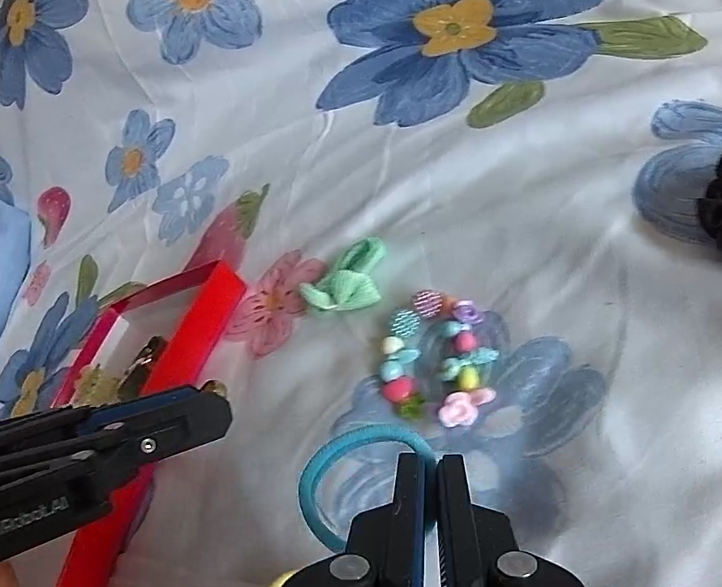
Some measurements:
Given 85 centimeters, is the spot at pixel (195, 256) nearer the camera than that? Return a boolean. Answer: True
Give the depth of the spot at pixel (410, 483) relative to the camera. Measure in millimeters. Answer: It's roughly 103 millimeters from the lens.
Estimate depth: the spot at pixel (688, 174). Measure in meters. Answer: Around 0.183 meters.
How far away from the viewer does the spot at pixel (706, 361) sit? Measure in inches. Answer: It's roughly 5.3 inches from the lens.
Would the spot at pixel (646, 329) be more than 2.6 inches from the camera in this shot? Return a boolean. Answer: True
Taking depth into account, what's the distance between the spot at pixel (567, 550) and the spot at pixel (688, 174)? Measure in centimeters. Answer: 16.7 centimeters or so.
